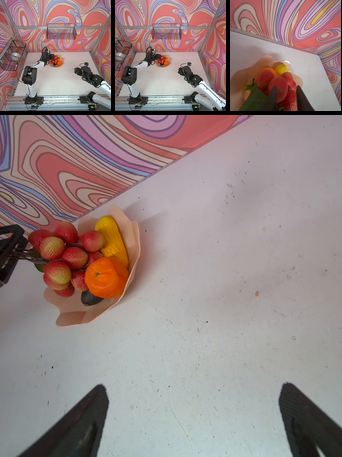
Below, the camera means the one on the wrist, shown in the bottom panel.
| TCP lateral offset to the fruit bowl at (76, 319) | left by 22.6 centimeters |
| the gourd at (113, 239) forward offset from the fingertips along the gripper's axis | 35.5 centimeters |
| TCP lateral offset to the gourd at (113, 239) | left by 16.8 centimeters |
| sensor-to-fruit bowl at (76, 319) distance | 38.2 centimeters |
